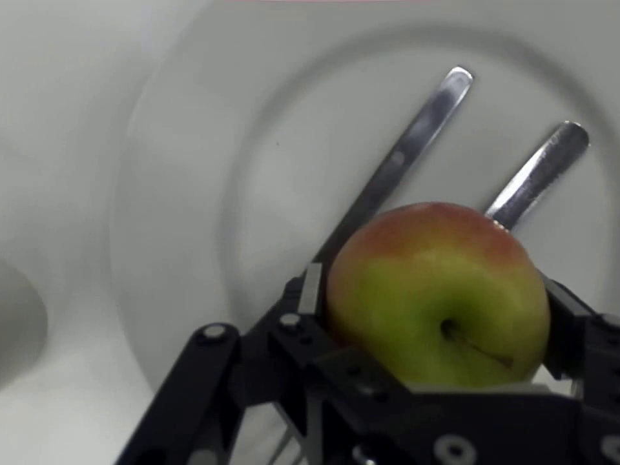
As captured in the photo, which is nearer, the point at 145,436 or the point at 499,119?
the point at 145,436

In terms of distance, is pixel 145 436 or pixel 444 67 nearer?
pixel 145 436

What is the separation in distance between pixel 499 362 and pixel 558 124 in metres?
0.130

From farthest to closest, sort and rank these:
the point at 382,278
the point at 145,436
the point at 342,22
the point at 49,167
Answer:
the point at 49,167 > the point at 342,22 > the point at 382,278 > the point at 145,436

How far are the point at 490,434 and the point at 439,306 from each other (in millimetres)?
42

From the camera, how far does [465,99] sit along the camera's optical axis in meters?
0.204

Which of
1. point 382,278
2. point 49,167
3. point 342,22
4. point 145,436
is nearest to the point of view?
point 145,436

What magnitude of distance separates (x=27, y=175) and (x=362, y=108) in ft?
0.499

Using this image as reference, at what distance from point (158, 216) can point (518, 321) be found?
14.8cm

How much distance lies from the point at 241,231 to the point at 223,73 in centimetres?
6.7

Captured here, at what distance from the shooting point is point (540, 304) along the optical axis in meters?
0.126

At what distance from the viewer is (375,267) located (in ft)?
0.422

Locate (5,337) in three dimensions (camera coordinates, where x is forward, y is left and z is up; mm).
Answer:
(199, 122, -42)

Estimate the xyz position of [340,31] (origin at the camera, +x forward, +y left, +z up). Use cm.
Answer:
(19.9, -1.3, 8.4)

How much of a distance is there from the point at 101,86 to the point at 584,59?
21.0 centimetres

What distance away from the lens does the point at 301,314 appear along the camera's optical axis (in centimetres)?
12.8

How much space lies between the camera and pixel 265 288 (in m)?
0.213

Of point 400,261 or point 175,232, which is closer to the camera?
point 400,261

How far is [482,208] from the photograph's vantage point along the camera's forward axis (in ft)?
0.683

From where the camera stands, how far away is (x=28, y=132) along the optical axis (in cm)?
21.9

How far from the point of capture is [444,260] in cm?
12.5

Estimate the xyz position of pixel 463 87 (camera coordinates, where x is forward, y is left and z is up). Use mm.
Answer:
(202, -67, 63)

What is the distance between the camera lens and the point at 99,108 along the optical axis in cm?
21.7
